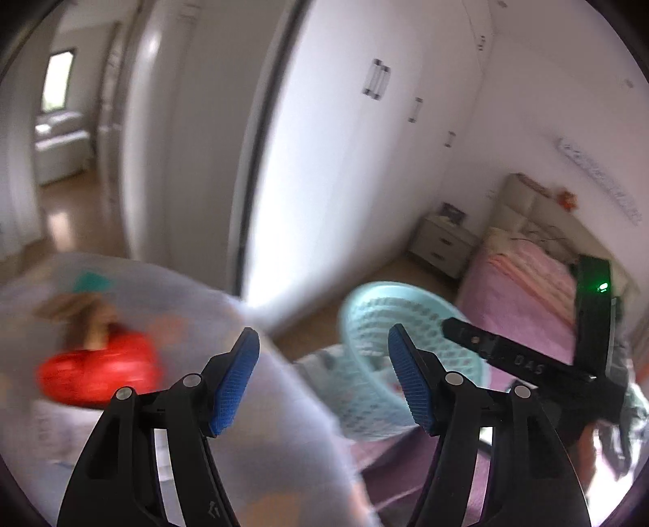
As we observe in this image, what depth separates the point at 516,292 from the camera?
1.05 m

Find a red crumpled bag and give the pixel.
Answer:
[97, 369]

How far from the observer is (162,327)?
8.16 inches

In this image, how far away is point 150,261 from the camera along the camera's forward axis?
95.7 centimetres

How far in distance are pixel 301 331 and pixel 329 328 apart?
0.15 metres

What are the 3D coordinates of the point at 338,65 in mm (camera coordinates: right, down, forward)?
(35, -478, 443)

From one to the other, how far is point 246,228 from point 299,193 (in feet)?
0.56

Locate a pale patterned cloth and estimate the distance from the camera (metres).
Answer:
[260, 405], 0.186 metres

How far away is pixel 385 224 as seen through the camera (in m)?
1.35

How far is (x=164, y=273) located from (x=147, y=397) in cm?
24.0

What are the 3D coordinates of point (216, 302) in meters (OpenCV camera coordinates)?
(-0.120, 0.038, 0.259)

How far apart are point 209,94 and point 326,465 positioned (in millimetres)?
806

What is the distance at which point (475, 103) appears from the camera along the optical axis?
4.782 ft

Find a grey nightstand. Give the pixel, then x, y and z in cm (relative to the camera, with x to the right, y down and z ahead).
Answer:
(442, 243), at (96.1, -19.6, 185.0)

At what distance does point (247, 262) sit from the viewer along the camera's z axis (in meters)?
0.63

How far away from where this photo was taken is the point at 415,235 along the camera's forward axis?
2.13 meters

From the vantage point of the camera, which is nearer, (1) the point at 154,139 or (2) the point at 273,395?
(2) the point at 273,395

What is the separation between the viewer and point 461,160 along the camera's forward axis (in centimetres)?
175.2

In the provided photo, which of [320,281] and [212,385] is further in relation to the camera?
[320,281]

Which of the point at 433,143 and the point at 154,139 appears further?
the point at 433,143
